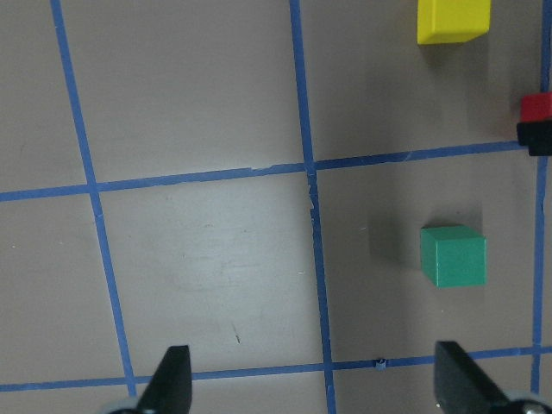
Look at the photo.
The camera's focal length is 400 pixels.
**Question:** Robot self-check: advance 20 inches in gripper direction; still short of the yellow cube?
**Answer:** No

**Question:** How far ahead of the fingertips, along the gripper's axis, is the red block? Give it in inches.
**Answer:** Looks like 9.4 inches.

**Question:** Would a move to the left bring the gripper in line with the red block?
**Answer:** No

**Question:** In the hand cam, gripper up or down to aim squarely at the red block?
**Answer:** I'd say up.

